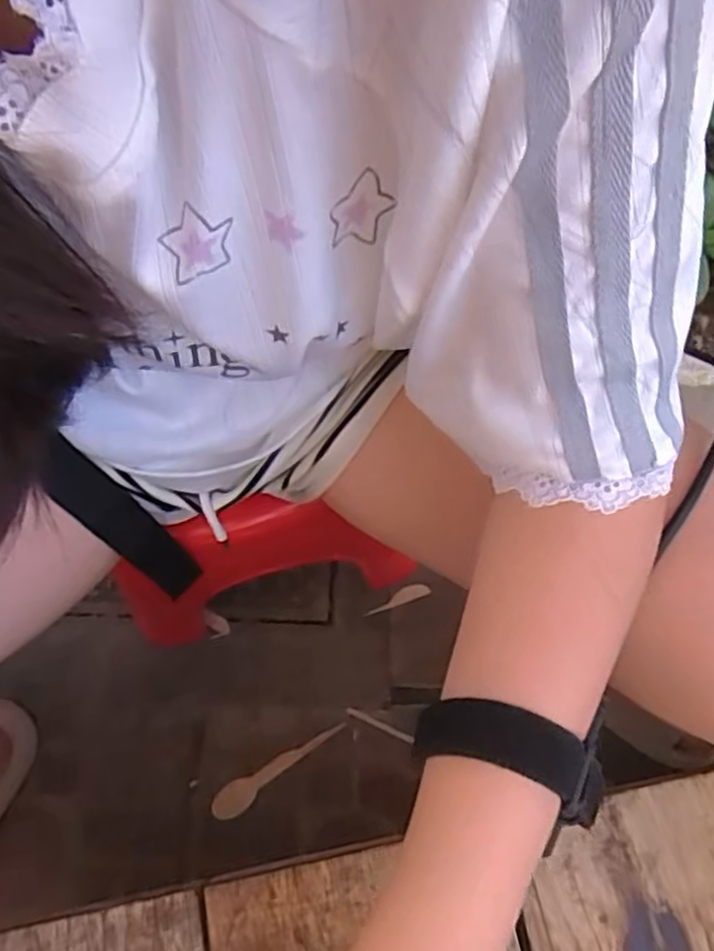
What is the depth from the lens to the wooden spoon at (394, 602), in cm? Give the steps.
Edges: (364, 615), (430, 589)
Physical span parallel to the image plane: about 7.5 cm
Span in pixels = sqrt((430 - 364)^2 + (615 - 589)^2) = 71 px
Focal length: about 710 px
Distance = focal length * physical span / span in pixels = 710 * 7.5 / 71 = 75.0 cm
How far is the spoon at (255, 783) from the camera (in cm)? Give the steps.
Edges: (227, 820), (344, 721)
Physical span parallel to the image plane: about 15.0 cm
Span in pixels = sqrt((344 - 227)^2 + (820 - 721)^2) = 153 px
Distance = focal length * physical span / span in pixels = 710 * 15.0 / 153 = 69.6 cm
